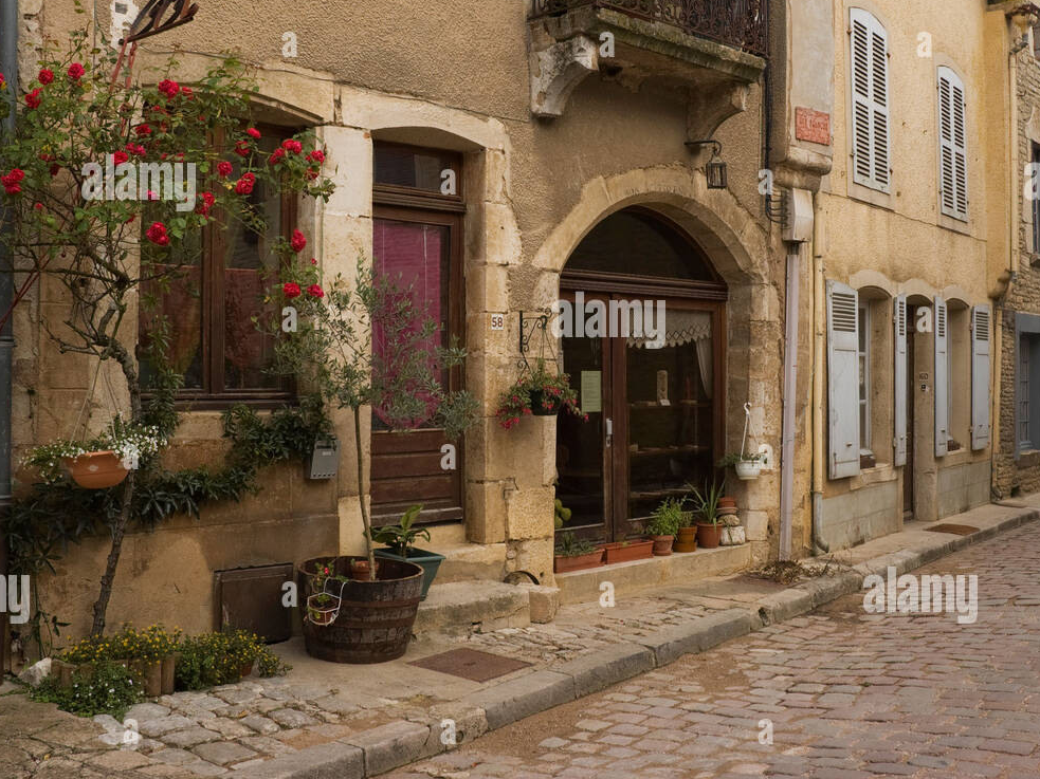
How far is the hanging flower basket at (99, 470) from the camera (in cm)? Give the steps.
Endpoints: (67, 473), (126, 467)
True size: about 25.0 cm
Size in the image = sqrt((126 - 67)^2 + (473 - 467)^2) = 59 px
Focal length: about 1100 px
Depth = focal length * true size / size in the image = 1100 * 25.0 / 59 = 466.1 cm
